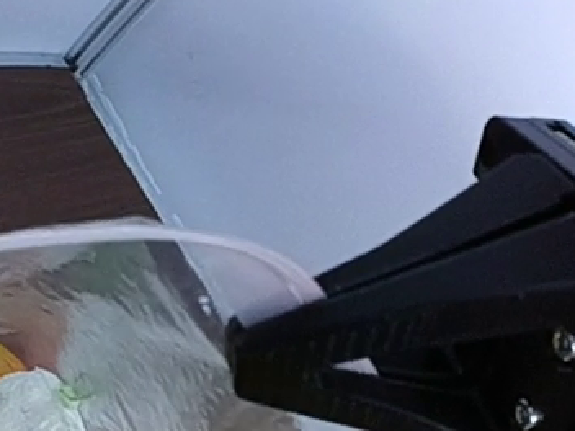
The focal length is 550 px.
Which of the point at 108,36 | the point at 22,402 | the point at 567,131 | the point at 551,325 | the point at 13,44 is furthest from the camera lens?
the point at 108,36

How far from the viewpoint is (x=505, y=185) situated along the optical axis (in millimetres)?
112

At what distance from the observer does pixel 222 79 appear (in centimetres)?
60.2

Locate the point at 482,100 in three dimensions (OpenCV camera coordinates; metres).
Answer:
(0.191, -0.114, 0.509)

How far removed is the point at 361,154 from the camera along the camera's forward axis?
0.56m

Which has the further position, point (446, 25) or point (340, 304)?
point (446, 25)

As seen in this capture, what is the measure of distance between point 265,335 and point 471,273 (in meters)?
0.04

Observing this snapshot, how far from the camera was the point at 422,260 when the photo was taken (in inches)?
3.92

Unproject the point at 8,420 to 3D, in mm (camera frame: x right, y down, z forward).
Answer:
(-123, 90, 209)

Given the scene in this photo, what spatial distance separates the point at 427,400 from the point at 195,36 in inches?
22.38

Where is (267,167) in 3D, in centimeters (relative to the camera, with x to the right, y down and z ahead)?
(-2.2, -5.3, 60.3)

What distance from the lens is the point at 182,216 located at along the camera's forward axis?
65.3cm

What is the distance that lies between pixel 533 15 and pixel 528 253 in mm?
474

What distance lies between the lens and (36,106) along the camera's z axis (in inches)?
20.76

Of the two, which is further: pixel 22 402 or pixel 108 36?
pixel 108 36

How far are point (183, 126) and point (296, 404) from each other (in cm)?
56.0

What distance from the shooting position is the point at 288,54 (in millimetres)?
571

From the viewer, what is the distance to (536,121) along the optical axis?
140 mm

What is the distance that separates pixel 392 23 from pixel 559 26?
0.547 ft

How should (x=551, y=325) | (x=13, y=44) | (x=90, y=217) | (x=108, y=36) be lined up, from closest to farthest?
(x=551, y=325) → (x=90, y=217) → (x=13, y=44) → (x=108, y=36)

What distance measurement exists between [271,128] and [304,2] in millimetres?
141

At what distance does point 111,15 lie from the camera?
24.13 inches
